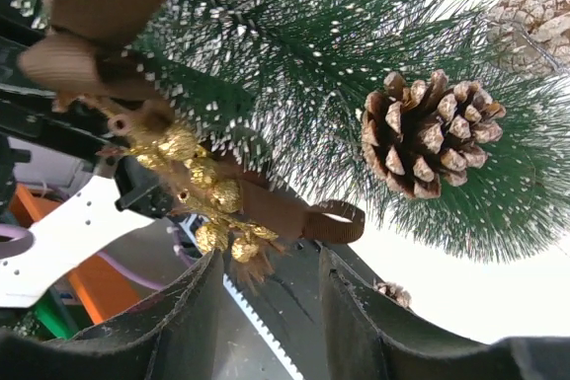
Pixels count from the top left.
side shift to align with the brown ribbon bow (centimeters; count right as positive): -4.5
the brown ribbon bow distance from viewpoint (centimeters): 10.3
